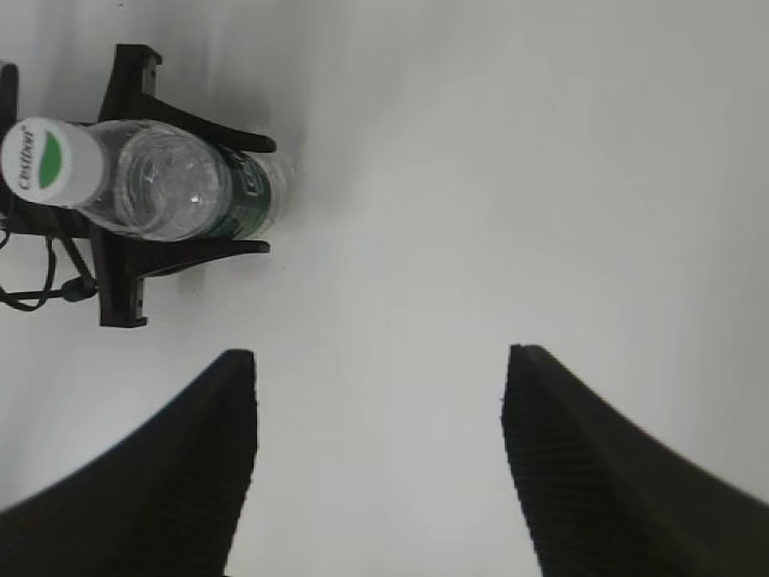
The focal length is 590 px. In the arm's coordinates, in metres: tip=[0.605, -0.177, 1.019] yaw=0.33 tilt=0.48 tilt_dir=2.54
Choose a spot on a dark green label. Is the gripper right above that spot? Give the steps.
Dark green label: pixel (246, 198)
Where the gripper would land: (494, 292)
Error right in the picture ≈ -0.112 m
Error up in the picture ≈ 0.052 m
Picture right, in the arm's axes = (cos(yaw), sin(yaw)) = (cos(0.33), sin(0.33)) = (0.946, 0.324)
Picture up, in the arm's axes = (-sin(yaw), cos(yaw)) = (-0.324, 0.946)
Move = error right × picture right + error up × picture up = -0.112 × (0.946, 0.324) + 0.052 × (-0.324, 0.946) = (-0.123, 0.013) m
New position = tip + move = (0.605, -0.177) + (-0.123, 0.013) = (0.482, -0.164) m
Distance to move = √((-0.123)² + 0.013²) = 0.124 m
Lined up (within 0.02 m)? 0.124 ≥ 0.02, so no
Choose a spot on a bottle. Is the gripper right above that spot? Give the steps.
Bottle: pixel (182, 191)
Where the gripper would land: (494, 292)
Error right in the picture ≈ -0.115 m
Error up in the picture ≈ 0.052 m
Picture right, in the arm's axes = (cos(yaw), sin(yaw)) = (cos(0.33), sin(0.33)) = (0.946, 0.324)
Picture up, in the arm's axes = (-sin(yaw), cos(yaw)) = (-0.324, 0.946)
Move = error right × picture right + error up × picture up = -0.115 × (0.946, 0.324) + 0.052 × (-0.324, 0.946) = (-0.126, 0.012) m
New position = tip + move = (0.605, -0.177) + (-0.126, 0.012) = (0.479, -0.165) m
Distance to move = √((-0.126)² + 0.012²) = 0.127 m
Lined up (within 0.02 m)? 0.127 ≥ 0.02, so no
